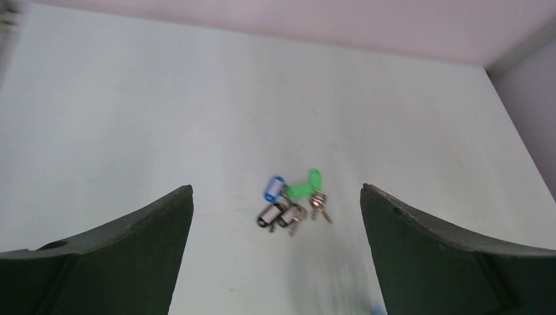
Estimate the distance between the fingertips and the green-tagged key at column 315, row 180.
around 0.368 m
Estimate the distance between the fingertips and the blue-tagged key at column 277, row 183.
around 0.336 m
